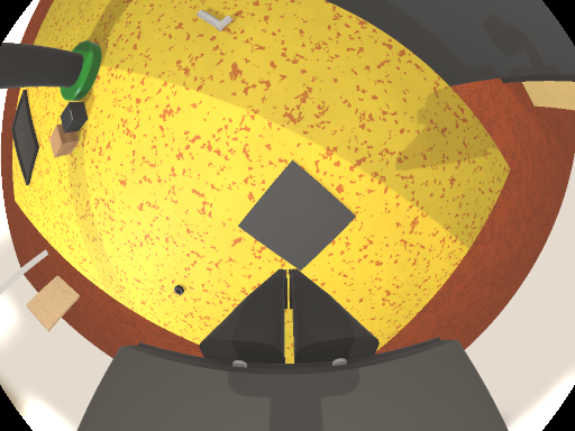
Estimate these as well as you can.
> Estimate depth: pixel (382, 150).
0.192 meters.
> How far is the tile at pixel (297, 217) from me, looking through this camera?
0.216 meters.
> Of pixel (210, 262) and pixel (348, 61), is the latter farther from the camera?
No.
